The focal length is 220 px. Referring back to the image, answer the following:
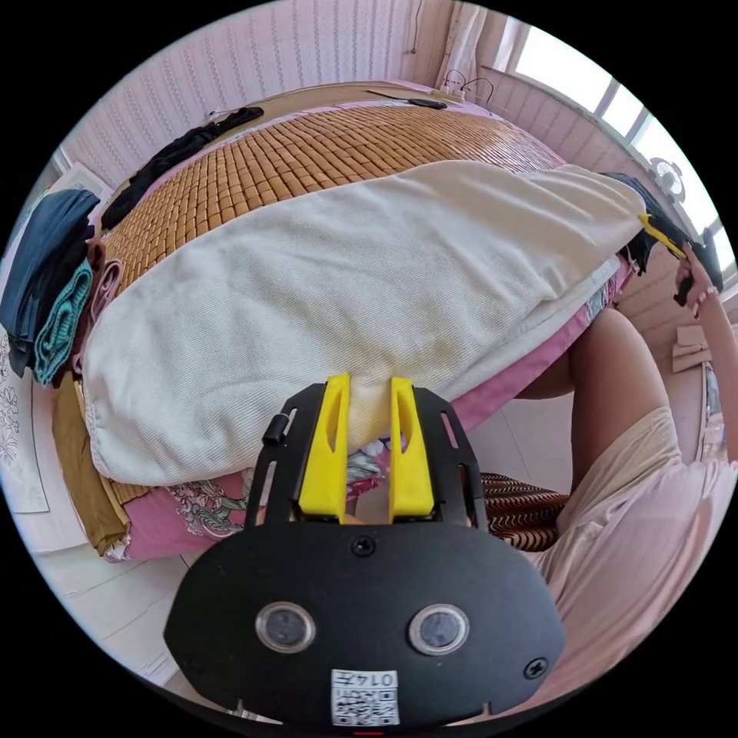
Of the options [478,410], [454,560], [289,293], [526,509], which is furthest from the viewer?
[526,509]

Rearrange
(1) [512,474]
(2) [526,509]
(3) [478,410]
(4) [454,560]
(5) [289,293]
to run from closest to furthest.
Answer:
(4) [454,560] < (5) [289,293] < (3) [478,410] < (2) [526,509] < (1) [512,474]

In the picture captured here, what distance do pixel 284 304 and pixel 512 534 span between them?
1.354 feet

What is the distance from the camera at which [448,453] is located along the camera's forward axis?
0.078 metres

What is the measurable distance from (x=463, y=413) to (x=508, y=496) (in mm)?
342

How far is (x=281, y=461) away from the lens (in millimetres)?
73

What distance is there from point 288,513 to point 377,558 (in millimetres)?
31

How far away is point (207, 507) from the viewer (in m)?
0.176

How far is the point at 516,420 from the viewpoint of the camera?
28.76 inches

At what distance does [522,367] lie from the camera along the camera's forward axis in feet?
0.760

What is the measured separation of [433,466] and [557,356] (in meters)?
0.325

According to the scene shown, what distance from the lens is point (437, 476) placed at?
70 millimetres

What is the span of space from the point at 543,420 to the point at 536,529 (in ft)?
2.348

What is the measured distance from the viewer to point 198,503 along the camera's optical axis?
0.573 ft

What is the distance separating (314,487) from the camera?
0.066 metres

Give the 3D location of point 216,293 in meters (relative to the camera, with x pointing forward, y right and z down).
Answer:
(0.171, -0.152, -0.082)

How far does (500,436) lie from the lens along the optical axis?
0.711 metres

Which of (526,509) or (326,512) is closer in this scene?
(326,512)

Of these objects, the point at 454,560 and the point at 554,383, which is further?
the point at 554,383

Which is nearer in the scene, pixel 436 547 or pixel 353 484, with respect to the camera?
pixel 436 547

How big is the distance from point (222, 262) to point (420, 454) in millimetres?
261

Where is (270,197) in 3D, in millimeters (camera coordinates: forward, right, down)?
(251, -162, -287)

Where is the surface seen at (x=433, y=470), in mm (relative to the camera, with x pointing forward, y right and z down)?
(72, 22, 34)
